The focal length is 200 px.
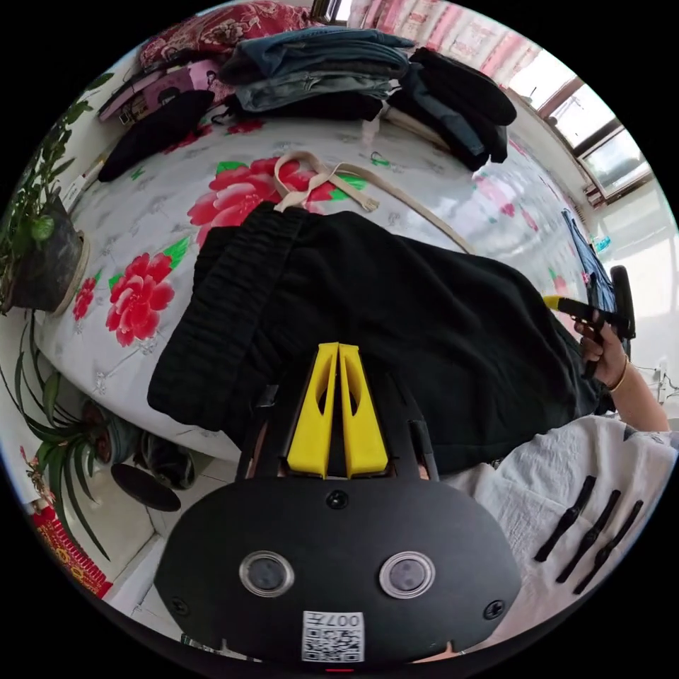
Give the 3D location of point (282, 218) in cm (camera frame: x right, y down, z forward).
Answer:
(-4.9, -10.4, 14.1)

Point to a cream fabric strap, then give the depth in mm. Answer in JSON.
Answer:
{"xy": [332, 176], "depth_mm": 206}

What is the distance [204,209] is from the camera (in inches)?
6.93

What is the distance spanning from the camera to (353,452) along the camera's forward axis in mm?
64

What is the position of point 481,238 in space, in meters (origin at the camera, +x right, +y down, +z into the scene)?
(0.225, -0.170, 0.245)

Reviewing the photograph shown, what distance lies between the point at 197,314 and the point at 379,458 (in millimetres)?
133

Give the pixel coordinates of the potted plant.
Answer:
[39,240]

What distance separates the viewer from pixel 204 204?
17.6 cm

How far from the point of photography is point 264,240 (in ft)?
0.444

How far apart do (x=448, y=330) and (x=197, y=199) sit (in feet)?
1.110

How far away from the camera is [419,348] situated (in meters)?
0.167

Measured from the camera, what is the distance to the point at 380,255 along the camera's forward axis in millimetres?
166

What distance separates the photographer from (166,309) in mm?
156

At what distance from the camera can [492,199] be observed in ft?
0.928

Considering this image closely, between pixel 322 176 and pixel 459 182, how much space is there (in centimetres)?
27.8

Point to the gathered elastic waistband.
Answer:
(237,300)

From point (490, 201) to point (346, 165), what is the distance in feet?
1.052

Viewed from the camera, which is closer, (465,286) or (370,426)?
(370,426)

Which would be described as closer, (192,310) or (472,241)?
(192,310)

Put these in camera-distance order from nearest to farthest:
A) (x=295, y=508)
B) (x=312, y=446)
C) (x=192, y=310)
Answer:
1. (x=295, y=508)
2. (x=312, y=446)
3. (x=192, y=310)
